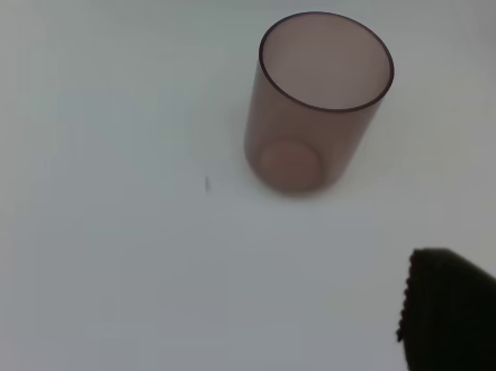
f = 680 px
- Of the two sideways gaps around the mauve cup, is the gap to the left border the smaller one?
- No.
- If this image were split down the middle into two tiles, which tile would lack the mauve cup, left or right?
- Left.
